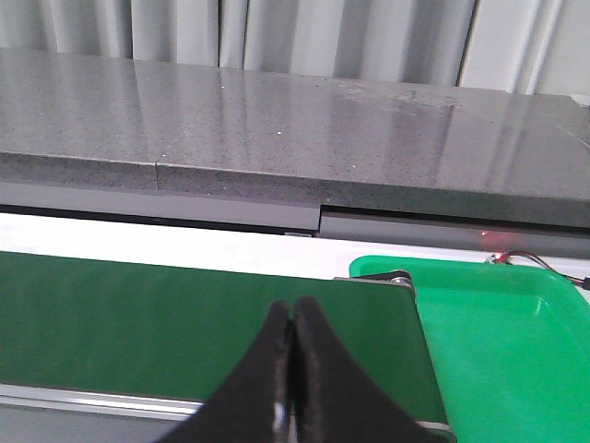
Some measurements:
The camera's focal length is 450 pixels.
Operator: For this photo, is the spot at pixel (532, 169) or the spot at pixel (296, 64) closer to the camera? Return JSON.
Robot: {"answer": "spot at pixel (532, 169)"}
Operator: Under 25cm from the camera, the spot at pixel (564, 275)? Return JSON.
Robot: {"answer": false}
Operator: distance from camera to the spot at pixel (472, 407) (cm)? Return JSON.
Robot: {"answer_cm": 40}
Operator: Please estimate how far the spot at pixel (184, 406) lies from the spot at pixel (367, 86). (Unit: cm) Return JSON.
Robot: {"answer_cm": 90}
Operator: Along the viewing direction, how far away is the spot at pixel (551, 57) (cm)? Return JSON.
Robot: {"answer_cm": 109}
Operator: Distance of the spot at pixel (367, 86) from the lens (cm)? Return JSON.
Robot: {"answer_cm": 106}
